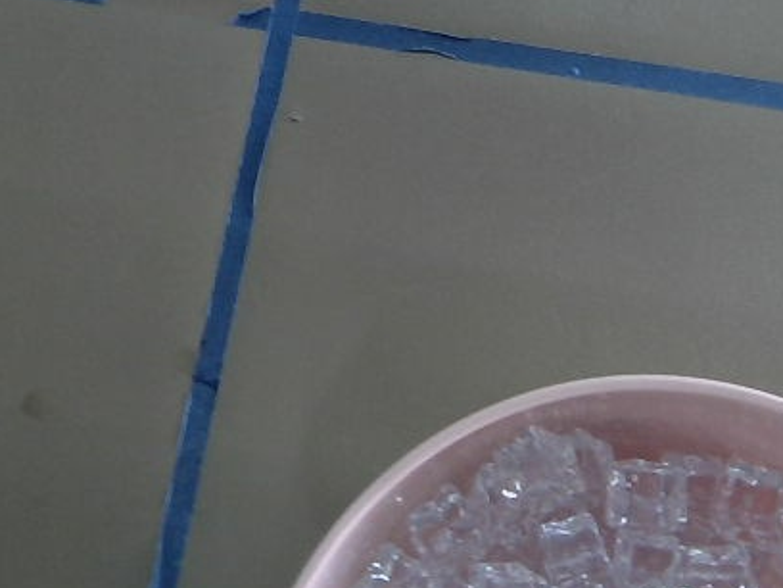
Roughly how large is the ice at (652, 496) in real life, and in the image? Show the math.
Physical size ≈ 2.3 cm
Opposite edges: (607, 496), (684, 496)
Size in pixels = 684 - 607 = 77 px
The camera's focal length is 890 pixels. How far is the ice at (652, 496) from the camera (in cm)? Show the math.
Distance = focal length × physical size / size in pixels = 890 × 2.3 / 77 = 26.6 cm
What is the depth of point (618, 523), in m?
0.267
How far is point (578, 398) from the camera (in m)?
0.228
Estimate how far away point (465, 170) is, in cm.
33.3
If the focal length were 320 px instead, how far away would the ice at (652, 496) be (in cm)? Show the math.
Distance = focal length × physical size / size in pixels = 320 × 2.3 / 77 = 9.6 cm
